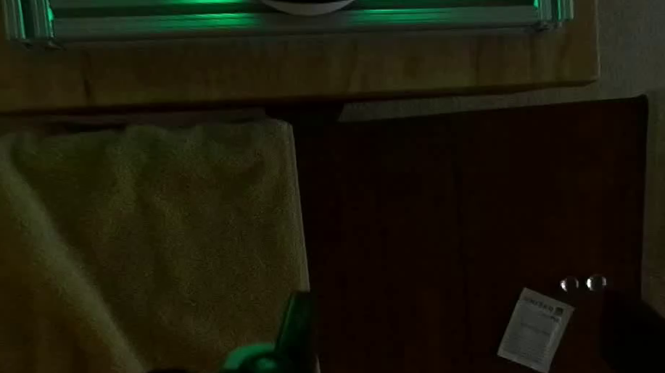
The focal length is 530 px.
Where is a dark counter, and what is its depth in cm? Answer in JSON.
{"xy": [386, 229], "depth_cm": 53.2}
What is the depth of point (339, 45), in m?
0.513
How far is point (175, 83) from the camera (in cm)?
49.7
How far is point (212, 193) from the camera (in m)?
0.495
